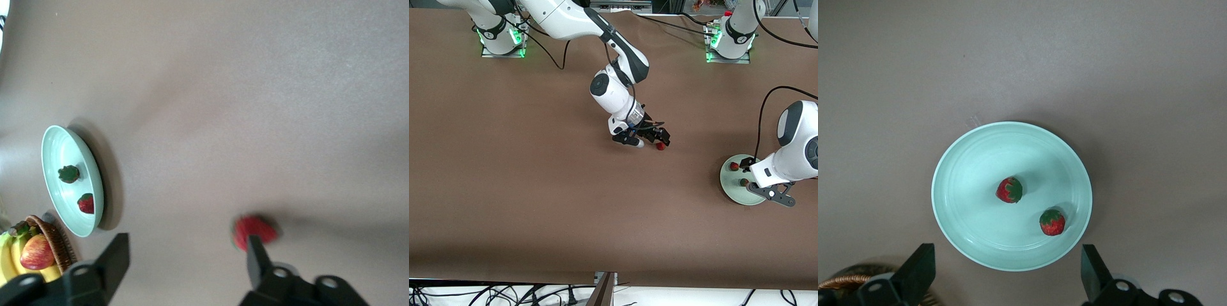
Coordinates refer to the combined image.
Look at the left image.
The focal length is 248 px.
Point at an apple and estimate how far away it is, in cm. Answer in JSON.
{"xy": [37, 252], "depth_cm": 54.0}
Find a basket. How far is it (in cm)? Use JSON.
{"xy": [54, 245], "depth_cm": 55.1}
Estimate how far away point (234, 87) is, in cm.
21.8
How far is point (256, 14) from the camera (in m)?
0.193
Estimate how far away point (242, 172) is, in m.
0.230
